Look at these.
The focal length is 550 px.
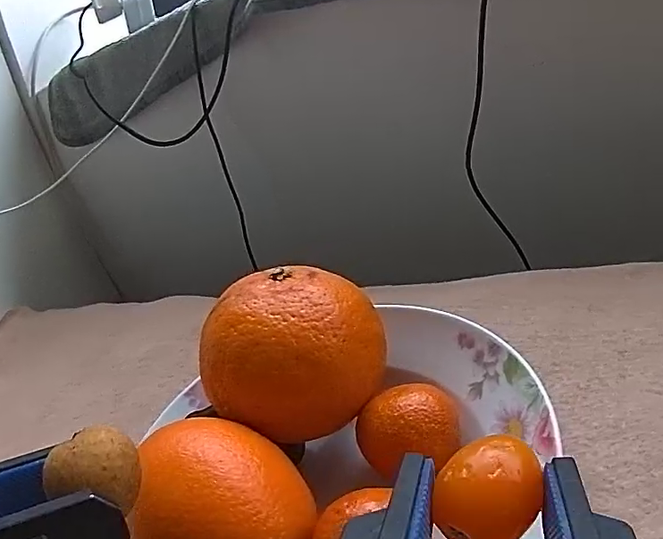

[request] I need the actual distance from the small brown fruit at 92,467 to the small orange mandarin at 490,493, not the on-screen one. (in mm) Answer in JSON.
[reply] {"estimate_mm": 92}
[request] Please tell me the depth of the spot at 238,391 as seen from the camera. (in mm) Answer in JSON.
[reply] {"estimate_mm": 189}
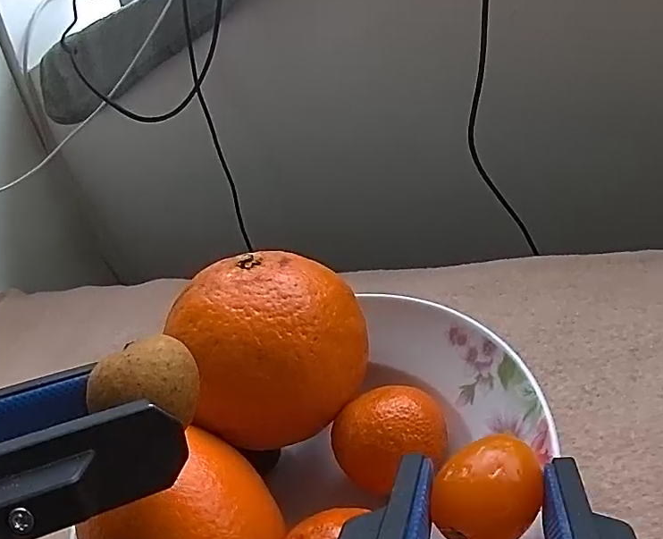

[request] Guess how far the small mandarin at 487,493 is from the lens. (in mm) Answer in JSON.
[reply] {"estimate_mm": 104}
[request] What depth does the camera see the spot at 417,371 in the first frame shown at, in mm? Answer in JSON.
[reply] {"estimate_mm": 224}
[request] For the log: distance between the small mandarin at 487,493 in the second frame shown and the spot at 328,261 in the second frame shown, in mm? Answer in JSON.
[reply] {"estimate_mm": 397}
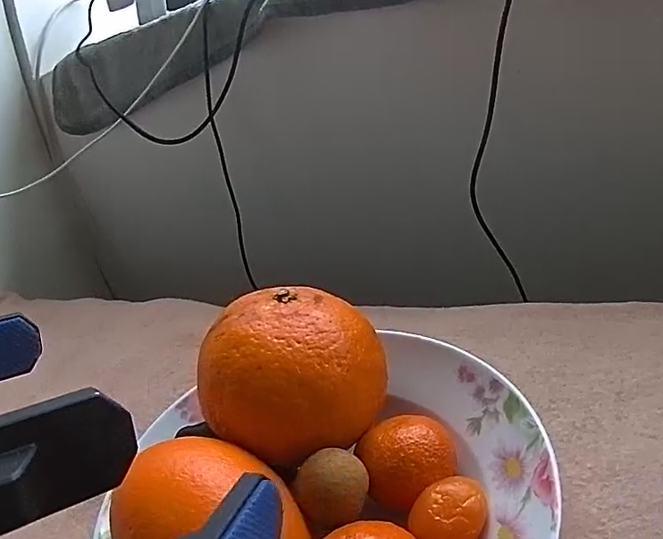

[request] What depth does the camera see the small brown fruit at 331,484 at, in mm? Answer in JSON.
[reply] {"estimate_mm": 169}
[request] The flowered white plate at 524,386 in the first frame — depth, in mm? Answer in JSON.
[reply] {"estimate_mm": 180}
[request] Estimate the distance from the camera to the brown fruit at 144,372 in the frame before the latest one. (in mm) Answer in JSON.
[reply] {"estimate_mm": 113}
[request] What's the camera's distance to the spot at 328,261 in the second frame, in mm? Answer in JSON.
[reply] {"estimate_mm": 496}
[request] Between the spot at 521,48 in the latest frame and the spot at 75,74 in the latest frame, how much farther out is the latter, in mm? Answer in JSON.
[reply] {"estimate_mm": 171}
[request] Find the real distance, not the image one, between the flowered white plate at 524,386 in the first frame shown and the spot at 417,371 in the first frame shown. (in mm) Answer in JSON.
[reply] {"estimate_mm": 54}
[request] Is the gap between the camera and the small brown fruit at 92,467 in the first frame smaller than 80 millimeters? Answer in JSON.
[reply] {"estimate": false}
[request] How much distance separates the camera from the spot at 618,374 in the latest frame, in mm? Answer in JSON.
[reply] {"estimate_mm": 222}
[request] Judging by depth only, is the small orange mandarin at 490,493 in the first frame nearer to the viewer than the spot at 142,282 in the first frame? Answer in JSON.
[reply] {"estimate": true}
